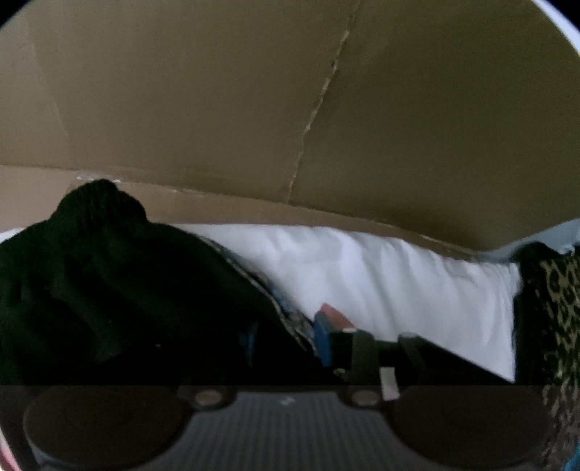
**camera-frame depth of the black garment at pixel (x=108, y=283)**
About 111 millimetres.

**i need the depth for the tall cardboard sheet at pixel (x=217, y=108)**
It's 144 millimetres away.

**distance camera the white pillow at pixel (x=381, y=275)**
I'd say 198 millimetres.

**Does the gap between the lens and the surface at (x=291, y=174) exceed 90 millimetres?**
yes

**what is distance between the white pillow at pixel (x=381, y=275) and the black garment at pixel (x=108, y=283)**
I'd say 184 millimetres.

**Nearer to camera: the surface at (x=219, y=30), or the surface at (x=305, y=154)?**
The surface at (x=219, y=30), I think.

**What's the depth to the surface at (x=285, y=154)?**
It's about 173 millimetres away.

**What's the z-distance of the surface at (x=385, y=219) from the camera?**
Depth: 218 millimetres.

